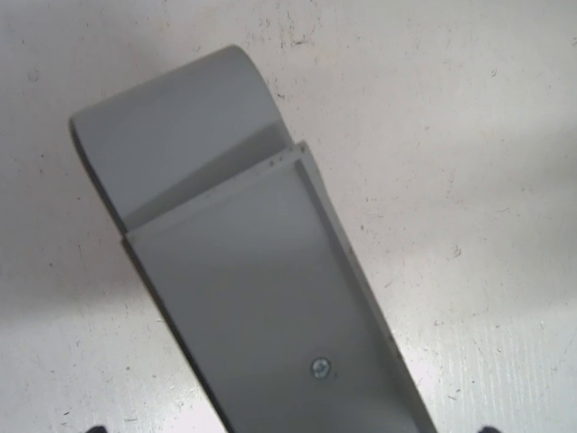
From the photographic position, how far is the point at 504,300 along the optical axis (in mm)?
221

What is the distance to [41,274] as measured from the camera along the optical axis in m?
0.16

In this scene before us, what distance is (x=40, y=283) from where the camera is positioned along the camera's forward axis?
157 millimetres

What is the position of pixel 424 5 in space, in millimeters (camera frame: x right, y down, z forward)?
(71, -105, 202)

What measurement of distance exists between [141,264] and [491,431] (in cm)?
9.1

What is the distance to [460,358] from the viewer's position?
21.5 centimetres

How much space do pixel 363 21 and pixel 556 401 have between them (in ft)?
0.76

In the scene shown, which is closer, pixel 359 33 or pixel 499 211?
pixel 359 33

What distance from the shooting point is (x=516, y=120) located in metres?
0.22

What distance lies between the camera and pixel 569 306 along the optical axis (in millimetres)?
232

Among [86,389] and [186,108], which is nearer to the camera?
[186,108]

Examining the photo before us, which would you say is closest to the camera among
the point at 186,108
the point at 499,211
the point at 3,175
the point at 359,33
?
the point at 186,108

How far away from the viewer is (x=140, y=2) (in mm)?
164

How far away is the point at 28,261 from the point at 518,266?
256mm

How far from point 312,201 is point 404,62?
0.473ft

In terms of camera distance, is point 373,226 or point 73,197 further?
point 373,226

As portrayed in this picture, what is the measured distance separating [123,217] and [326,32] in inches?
5.94

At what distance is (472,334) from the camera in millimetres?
217

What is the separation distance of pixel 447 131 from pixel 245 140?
0.16 m

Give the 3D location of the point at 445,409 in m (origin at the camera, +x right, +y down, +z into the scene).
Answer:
(0.086, 0.101, 0.214)

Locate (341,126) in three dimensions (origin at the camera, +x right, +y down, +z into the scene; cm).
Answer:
(2.6, -4.3, 19.2)

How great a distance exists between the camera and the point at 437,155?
0.21m

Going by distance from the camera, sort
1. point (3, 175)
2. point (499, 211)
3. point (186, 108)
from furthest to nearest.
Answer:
point (499, 211)
point (3, 175)
point (186, 108)
